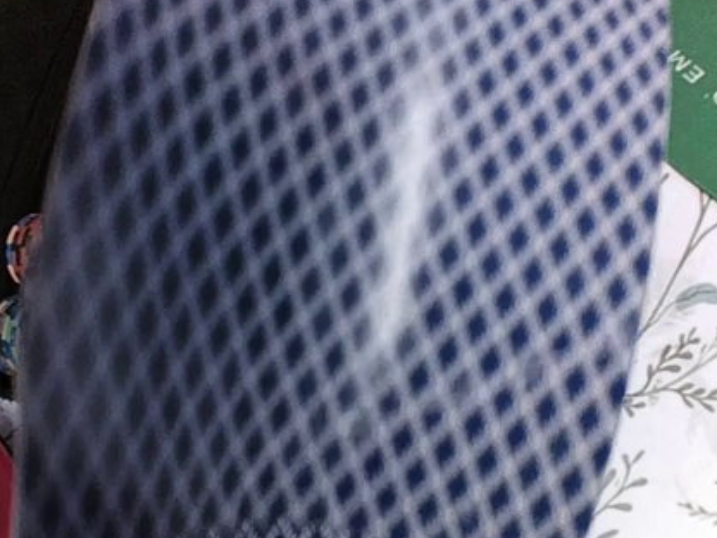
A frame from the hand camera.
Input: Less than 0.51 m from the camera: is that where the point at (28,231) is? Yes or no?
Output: yes
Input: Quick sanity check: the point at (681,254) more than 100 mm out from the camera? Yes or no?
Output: yes
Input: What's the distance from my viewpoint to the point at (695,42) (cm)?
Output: I'd say 24.3 cm.
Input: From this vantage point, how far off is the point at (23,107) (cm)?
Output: I'd estimate 28.8 cm.
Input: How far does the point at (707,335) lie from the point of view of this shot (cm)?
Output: Maybe 20.2 cm.
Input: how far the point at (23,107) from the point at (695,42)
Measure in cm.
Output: Approximately 35.8 cm.
